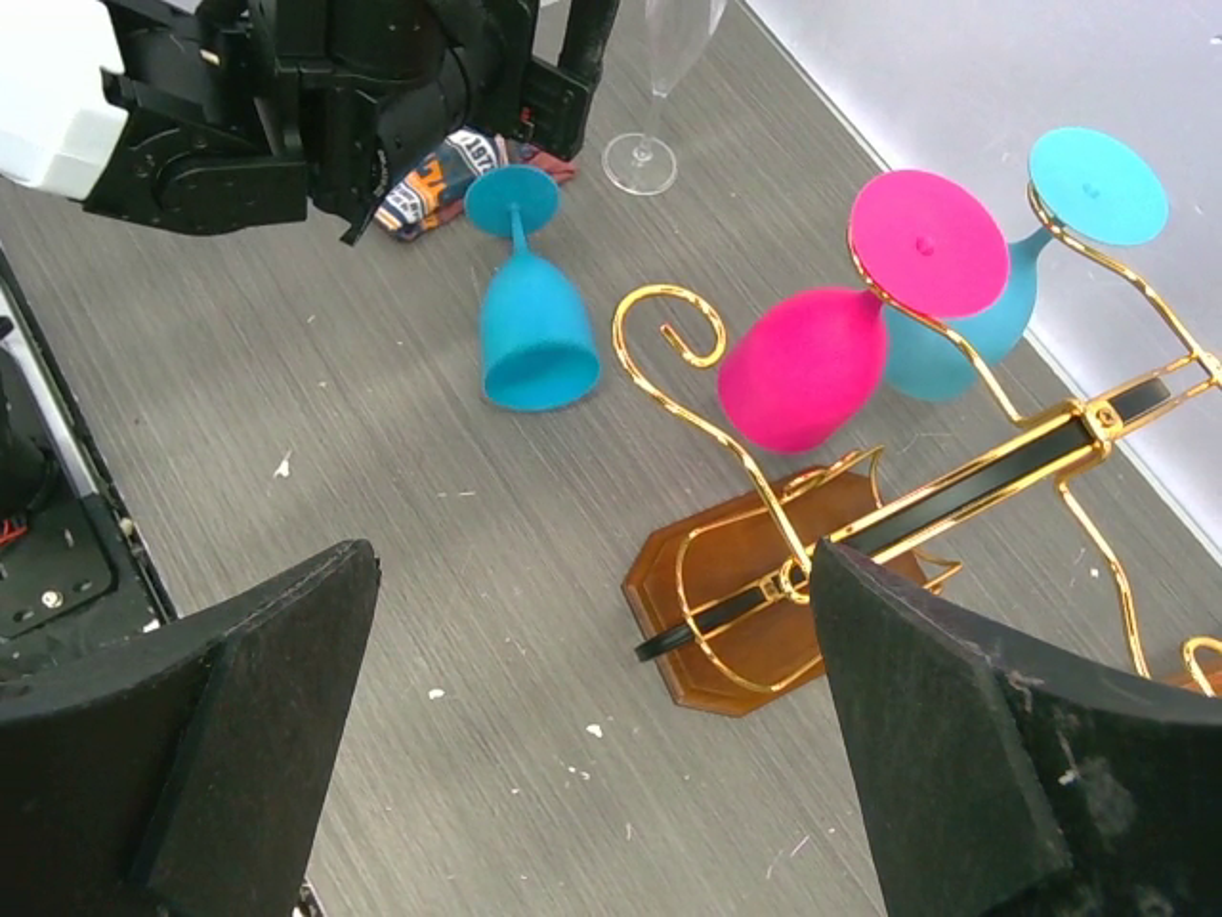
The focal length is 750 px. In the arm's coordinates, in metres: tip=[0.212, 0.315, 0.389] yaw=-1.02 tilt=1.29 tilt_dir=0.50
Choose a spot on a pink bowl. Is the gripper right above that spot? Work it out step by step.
Pink bowl: at (804, 371)
Going straight down, the gripper lands at: (501, 724)
Gap right in the picture ≈ 0.142 m
Gap up in the picture ≈ 0.163 m
Picture right, in the arm's axes = (cos(yaw), sin(yaw)) = (cos(-1.02), sin(-1.02)) = (0.523, -0.852)
Picture up, in the arm's axes = (-sin(yaw), cos(yaw)) = (0.852, 0.523)
Move = gap right × picture right + gap up × picture up = 0.142 × (0.523, -0.852) + 0.163 × (0.852, 0.523) = (0.213, -0.036) m
Goal = tip + move = (0.212, 0.315) + (0.213, -0.036) = (0.425, 0.279) m
Distance to move = √(0.213² + (-0.036)²) = 0.216 m
Lined up (within 0.02 m)? 0.216 ≥ 0.02, so no
